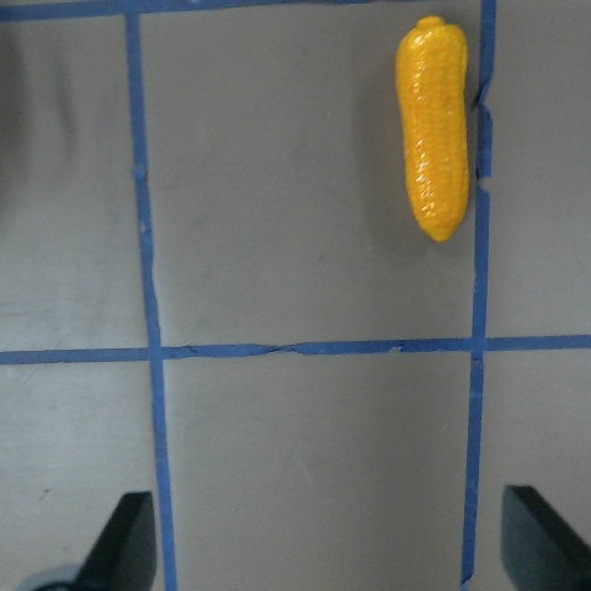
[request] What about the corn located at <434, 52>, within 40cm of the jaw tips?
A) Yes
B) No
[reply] A
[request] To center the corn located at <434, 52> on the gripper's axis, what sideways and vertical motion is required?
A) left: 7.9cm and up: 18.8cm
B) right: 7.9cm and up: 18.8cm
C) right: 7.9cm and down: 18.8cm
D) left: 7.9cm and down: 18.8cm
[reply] B
